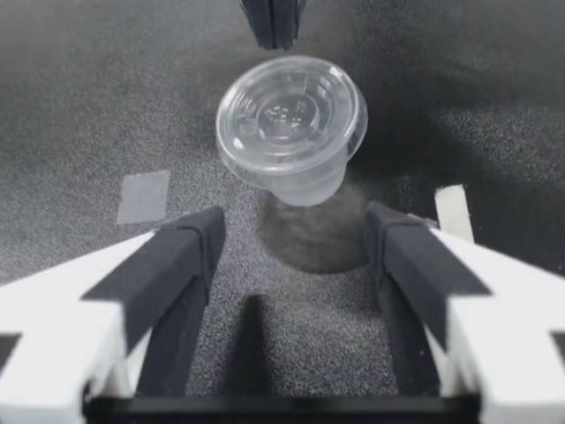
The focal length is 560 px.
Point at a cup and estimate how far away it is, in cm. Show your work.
Location: (290, 124)
Edges: (258, 188), (322, 60)
Apparent size = √((322 − 258)² + (188 − 60)²) = 143 px
True size ≈ 4.2 cm
Distance = focal length × true size / apparent size = 560 × 4.2 / 143 = 16.4 cm
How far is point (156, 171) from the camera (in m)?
0.211
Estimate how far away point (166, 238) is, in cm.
9.9
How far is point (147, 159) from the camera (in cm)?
21.5
